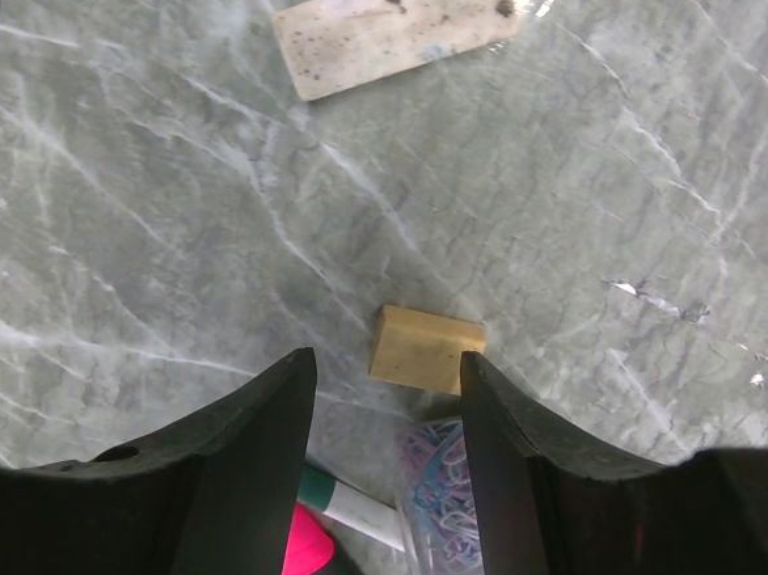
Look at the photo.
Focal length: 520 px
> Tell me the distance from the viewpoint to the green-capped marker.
~19 centimeters.
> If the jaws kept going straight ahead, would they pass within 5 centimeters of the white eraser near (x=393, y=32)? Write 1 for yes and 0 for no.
0
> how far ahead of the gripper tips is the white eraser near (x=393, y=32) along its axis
~4 centimeters.
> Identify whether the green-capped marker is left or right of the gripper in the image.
Left.
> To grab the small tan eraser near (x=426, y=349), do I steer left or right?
Right.
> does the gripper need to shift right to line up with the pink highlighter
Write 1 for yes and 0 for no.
0
